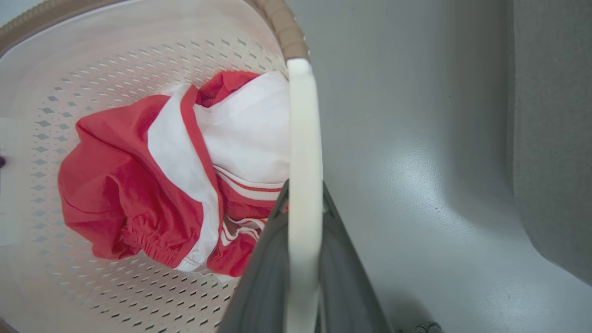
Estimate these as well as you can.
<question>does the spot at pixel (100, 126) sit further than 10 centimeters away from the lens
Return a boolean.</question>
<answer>true</answer>
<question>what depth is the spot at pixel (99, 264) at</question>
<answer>approximately 20.4 centimeters</answer>
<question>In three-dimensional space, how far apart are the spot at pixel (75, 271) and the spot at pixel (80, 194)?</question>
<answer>approximately 8.6 centimeters</answer>
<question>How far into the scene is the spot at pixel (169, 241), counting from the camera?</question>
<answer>approximately 17.7 centimeters</answer>
